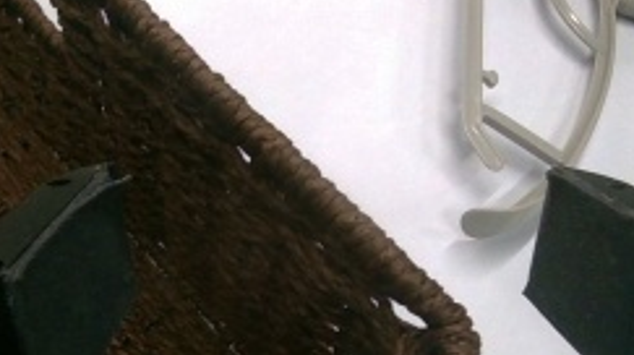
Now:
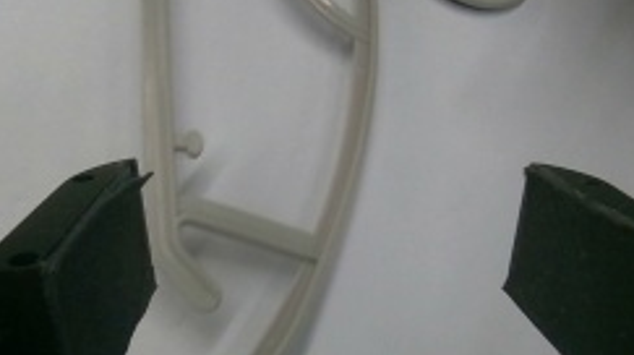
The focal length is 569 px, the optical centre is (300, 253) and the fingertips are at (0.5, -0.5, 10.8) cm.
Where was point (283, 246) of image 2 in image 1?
[543, 150]
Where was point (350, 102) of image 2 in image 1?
[586, 90]
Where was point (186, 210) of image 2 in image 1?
[487, 110]
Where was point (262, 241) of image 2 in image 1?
[534, 140]
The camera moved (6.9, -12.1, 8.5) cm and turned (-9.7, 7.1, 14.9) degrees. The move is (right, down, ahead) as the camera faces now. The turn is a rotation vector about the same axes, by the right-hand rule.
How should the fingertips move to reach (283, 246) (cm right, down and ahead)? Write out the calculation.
Match in image 1: (543, 150)
Lens distortion: small
Corrected for the turn = (543, 150) rotated by (9.7, -7.1, -14.9) degrees = (428, 2)
Disparity in y = 2 − 246 = -244 px
Pixels from centre = 2 − 253 = -251 px
Depth = (focal length × move down − pixels from centre × move ahead) / disparity = (569 × (-12.1) − (-251) × 8.5) / (-244) = (-6884.9 − (-2133.5)) / (-244) = -4751.4 / (-244) = 19.5 cm
Right of the camera = (x − centre x) × depth / focal length = (283 − 300) × 19.5 / 569 = -0.6 cm
Down from the camera = (y − centre y) × depth / focal length = (246 − 253) × 19.5 / 569 = -0.2 cm
Offset = (right, down, depth) − fingertips = (-0.6, -0.2, 19.5) − (0.5, -0.5, 10.8) = (-1.1, 0.3, 8.7) cm
Between the fingers? no
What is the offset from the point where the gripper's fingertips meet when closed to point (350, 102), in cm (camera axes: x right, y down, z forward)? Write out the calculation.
Match in image 1: (586, 90)
Lens distortion: small
Corrected for the turn = (586, 90) rotated by (9.7, -7.1, -14.9) degrees = (456, -71)
Disparity in y = -71 − 102 = -173 px
Pixels from centre = -71 − 253 = -324 px
Depth = (focal length × move down − pixels from centre × move ahead) / disparity = (569 × (-12.1) − (-324) × 8.5) / (-173) = (-6884.9 − (-2754)) / (-173) = -4130.9 / (-173) = 23.9 cm
Right of the camera = (x − centre x) × depth / focal length = (350 − 300) × 23.9 / 569 = 2.1 cm
Down from the camera = (y − centre y) × depth / focal length = (102 − 253) × 23.9 / 569 = -6.3 cm
Offset = (right, down, depth) − fingertips = (2.1, -6.3, 23.9) − (0.5, -0.5, 10.8) = (1.6, -5.8, 13.1) cm
Between the fingers? no
